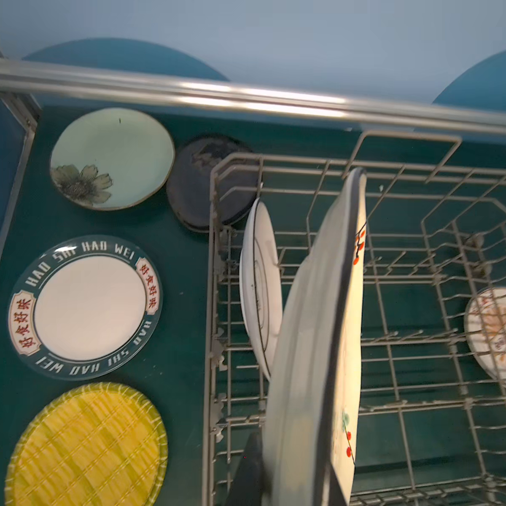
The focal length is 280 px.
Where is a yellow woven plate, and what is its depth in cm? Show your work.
Pixel: (90, 452)
Edges: (17, 444), (166, 444)
Size in the image = 166 − 17 = 149 px
Real size ≈ 17.5 cm
Distance from the camera = focal length × real size / size in the image = 280 × 17.5 / 149 = 32.9 cm
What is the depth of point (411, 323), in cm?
48.1
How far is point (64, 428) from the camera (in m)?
0.359
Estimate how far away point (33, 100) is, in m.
0.488
